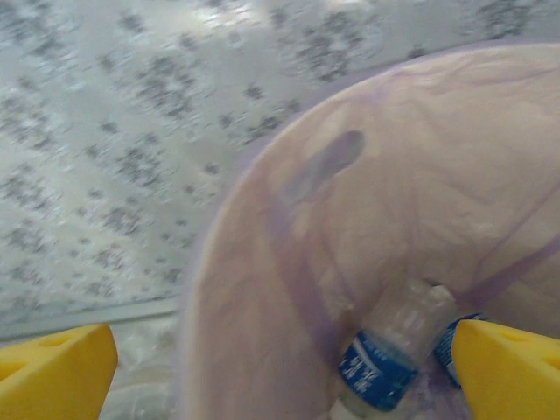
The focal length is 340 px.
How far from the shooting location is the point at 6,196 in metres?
0.31

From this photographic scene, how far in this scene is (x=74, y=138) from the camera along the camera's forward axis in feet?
0.88

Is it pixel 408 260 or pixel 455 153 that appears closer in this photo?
pixel 455 153

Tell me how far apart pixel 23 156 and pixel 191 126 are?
143 mm

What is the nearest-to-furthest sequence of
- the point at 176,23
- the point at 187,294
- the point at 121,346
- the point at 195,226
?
the point at 187,294, the point at 176,23, the point at 195,226, the point at 121,346

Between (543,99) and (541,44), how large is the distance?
3.3 cm

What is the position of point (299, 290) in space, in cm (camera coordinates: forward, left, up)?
(23.8, -1.3, -5.6)

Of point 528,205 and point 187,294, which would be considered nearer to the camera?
point 187,294

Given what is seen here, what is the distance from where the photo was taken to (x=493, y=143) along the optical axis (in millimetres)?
219

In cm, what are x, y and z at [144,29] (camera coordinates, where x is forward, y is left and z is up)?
(20.7, 8.4, 11.1)

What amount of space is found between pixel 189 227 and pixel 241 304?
0.22 meters

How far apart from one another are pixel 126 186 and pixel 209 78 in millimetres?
140

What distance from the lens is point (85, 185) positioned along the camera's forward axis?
30.9 cm

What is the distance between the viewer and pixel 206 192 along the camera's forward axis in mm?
326

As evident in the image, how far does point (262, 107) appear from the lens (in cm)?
25.7

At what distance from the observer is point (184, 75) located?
0.764 ft

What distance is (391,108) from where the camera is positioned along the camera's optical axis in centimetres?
20.1

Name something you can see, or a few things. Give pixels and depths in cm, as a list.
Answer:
- blue-labelled bottle (385,360): 31.4 cm
